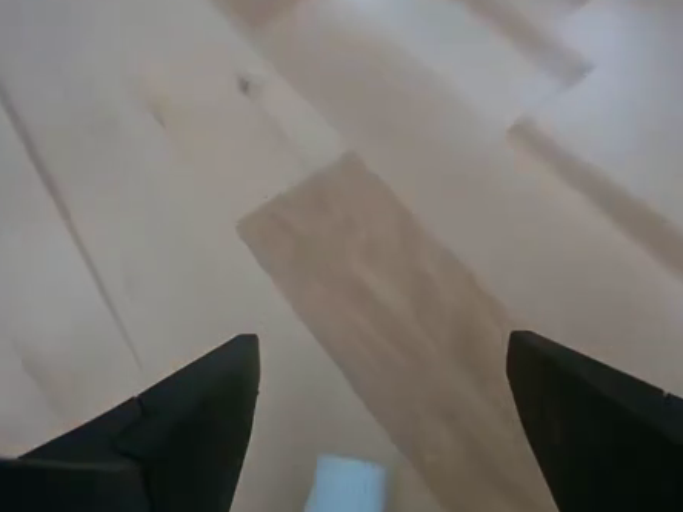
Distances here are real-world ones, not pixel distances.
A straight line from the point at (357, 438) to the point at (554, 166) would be 0.11 metres long.
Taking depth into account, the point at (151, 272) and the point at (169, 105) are 0.07 metres apart.
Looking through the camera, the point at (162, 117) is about 0.19 metres away.
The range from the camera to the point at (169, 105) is 0.19 metres.
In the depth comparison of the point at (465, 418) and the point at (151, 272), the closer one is the point at (465, 418).
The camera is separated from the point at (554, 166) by 0.16 metres.
